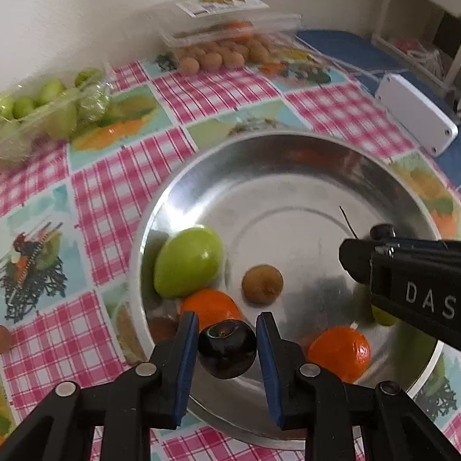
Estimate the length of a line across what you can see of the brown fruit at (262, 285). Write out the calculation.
Actual size ≈ 2.7 cm
Edge pixels: (242, 285), (283, 285)
Size in pixels = 283 - 242 = 41 px
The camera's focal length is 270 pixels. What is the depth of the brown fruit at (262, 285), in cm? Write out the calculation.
Distance from the camera = focal length · actual size / size in pixels = 270 · 2.7 / 41 = 17.8 cm
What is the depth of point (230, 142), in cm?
20.5
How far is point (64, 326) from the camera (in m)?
0.182
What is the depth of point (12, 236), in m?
0.214
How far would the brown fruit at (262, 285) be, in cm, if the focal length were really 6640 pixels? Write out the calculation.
Distance from the camera = focal length · actual size / size in pixels = 6640 · 2.7 / 41 = 437.3 cm
